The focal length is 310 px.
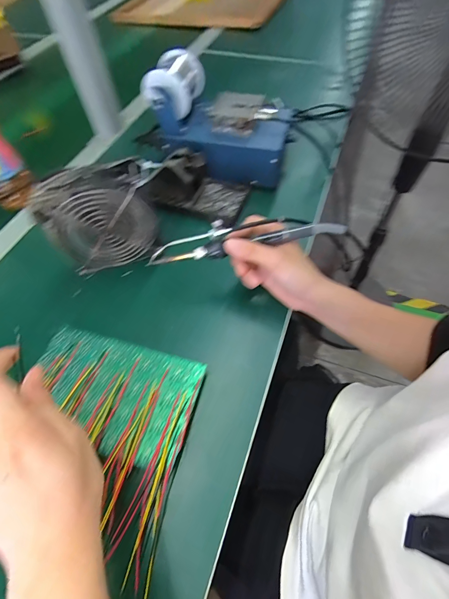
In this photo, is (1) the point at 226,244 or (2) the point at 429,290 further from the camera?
(2) the point at 429,290

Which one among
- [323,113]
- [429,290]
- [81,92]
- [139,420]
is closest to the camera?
[139,420]

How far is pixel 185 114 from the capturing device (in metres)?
0.44

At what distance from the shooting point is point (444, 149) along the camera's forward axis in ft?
1.75

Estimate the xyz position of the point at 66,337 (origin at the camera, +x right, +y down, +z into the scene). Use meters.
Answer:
(-0.176, 0.043, 0.339)

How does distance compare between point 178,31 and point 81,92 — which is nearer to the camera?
point 81,92

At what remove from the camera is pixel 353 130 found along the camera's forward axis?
1.881 feet

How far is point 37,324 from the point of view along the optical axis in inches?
17.38

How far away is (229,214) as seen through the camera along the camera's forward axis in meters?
0.44

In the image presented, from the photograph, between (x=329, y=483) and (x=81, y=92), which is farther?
(x=81, y=92)

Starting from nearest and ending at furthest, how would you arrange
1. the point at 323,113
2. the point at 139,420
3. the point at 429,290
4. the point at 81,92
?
the point at 139,420, the point at 81,92, the point at 323,113, the point at 429,290

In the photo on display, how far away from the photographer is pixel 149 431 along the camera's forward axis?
28.3 cm

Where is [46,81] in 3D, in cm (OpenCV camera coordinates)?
(-50.6, -62.0, 87.0)

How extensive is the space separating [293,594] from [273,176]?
20.42 inches

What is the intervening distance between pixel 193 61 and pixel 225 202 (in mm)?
205

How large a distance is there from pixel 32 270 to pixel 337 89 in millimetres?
682

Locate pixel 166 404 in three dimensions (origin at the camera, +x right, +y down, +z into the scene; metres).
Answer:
(-0.056, 0.102, 0.297)

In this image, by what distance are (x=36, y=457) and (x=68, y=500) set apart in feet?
0.10

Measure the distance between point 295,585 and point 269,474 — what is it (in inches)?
4.27

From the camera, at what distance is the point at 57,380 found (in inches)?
12.26

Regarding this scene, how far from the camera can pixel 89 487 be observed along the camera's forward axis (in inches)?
7.59

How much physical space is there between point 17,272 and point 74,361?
8.02 inches

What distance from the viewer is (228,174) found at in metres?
0.47
